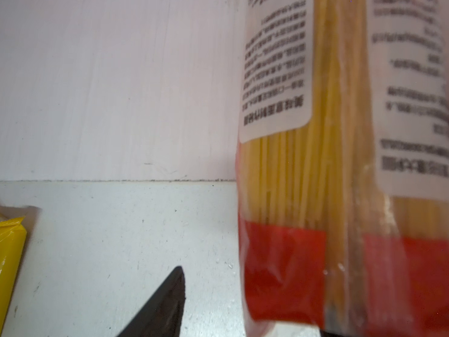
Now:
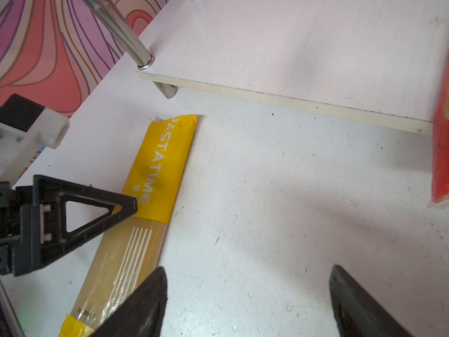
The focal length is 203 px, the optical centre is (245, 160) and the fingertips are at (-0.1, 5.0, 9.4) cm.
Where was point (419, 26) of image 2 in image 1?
[216, 11]
